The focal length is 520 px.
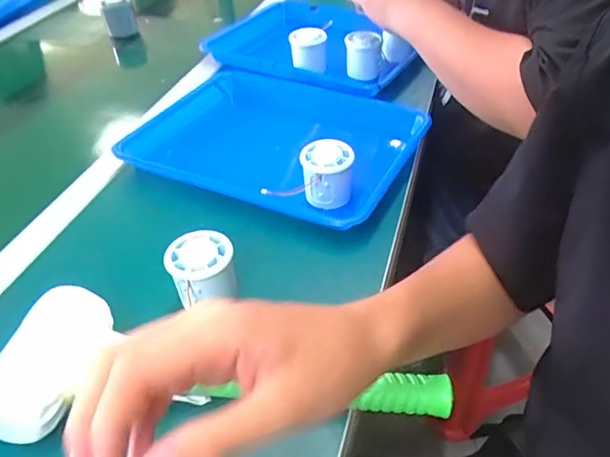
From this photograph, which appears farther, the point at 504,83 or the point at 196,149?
the point at 196,149

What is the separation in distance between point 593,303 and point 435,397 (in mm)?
137

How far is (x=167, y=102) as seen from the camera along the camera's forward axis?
0.886 meters

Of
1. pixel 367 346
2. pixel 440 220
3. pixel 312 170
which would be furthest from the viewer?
pixel 440 220

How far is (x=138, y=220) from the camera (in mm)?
601

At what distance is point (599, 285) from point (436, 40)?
1.219 feet

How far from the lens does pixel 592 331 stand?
284mm

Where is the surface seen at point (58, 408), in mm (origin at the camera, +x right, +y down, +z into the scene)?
(-174, 128, 382)

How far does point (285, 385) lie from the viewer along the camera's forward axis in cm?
22.5

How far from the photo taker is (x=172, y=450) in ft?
0.683

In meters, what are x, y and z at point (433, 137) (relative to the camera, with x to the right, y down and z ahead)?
(0.185, -0.130, 0.737)

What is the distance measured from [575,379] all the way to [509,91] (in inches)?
14.15

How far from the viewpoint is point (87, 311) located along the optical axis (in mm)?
433

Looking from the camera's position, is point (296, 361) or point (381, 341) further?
point (381, 341)

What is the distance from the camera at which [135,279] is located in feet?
1.868

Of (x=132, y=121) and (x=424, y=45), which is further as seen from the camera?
(x=132, y=121)

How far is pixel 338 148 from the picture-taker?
1.826ft

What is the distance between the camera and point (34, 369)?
1.286 feet

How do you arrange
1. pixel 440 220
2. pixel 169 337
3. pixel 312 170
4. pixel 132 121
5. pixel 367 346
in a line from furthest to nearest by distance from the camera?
1. pixel 132 121
2. pixel 440 220
3. pixel 312 170
4. pixel 367 346
5. pixel 169 337

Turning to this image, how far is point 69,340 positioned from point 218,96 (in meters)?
0.457

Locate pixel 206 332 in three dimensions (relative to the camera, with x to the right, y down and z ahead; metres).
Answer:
(-0.041, 0.044, 0.222)

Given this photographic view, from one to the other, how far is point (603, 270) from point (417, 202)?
45.5 cm

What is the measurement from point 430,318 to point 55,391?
0.277 m
